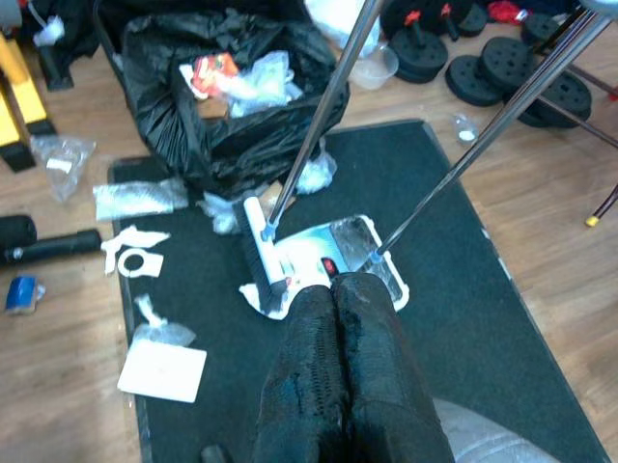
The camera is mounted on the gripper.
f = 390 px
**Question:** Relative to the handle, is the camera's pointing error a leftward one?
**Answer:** no

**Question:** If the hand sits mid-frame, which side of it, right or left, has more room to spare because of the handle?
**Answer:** right

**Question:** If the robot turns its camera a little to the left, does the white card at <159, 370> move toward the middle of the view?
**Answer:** yes

